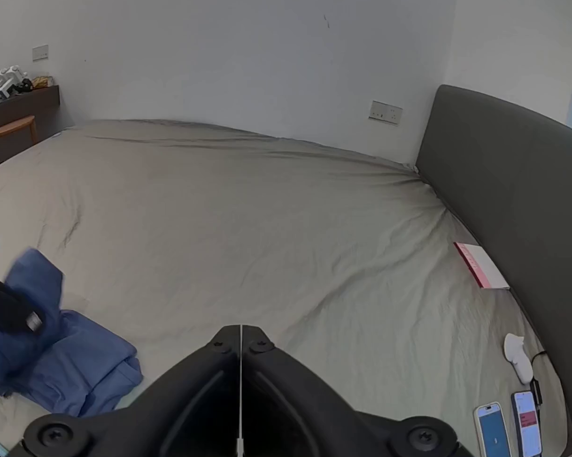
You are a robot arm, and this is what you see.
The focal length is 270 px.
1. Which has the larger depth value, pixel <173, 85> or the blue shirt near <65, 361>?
Pixel <173, 85>.
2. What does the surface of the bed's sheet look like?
It is a plain greyish-beige fabric with creases and wrinkles.
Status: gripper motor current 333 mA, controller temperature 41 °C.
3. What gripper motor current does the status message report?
333 mA
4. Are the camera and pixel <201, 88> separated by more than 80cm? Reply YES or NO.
YES.
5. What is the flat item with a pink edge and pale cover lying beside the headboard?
A book or notebook
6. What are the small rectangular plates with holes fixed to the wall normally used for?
Plugging in electrical devices
